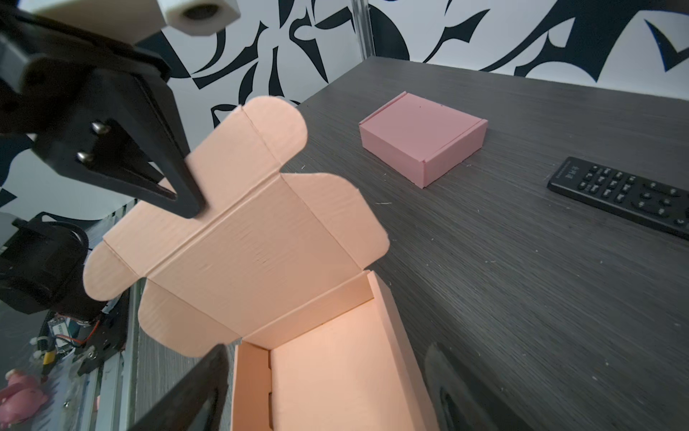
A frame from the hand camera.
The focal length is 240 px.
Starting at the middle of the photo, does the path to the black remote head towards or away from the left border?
away from
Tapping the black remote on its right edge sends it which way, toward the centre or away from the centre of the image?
toward the centre
